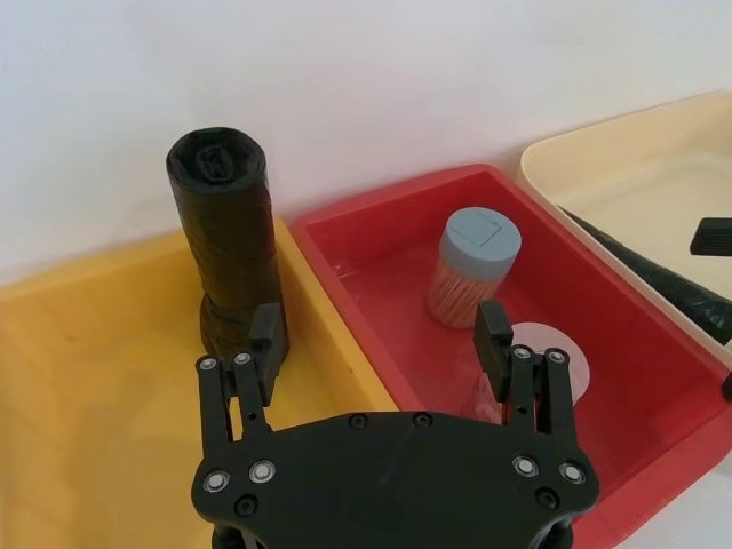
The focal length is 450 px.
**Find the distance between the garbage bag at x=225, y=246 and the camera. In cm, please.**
It's roughly 20.4cm from the lens.

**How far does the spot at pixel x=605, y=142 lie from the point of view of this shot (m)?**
Maybe 0.444m.

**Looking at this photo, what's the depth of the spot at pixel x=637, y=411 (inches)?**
The camera is 11.9in from the spot at pixel x=637, y=411.

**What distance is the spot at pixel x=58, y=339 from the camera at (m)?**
Roughly 0.279m from the viewpoint.

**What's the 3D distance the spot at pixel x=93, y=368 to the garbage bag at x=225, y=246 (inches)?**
6.5in or so.

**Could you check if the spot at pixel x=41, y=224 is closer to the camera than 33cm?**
Yep.

